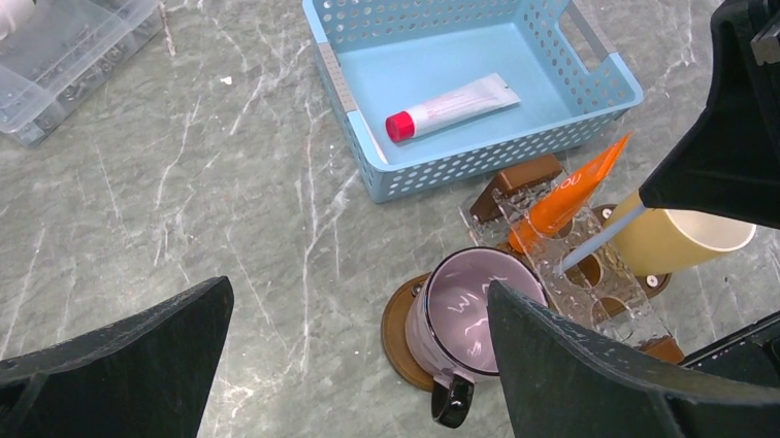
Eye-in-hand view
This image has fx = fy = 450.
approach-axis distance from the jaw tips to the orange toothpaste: 15 cm.
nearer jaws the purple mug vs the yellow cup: The purple mug.
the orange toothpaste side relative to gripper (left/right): Right.
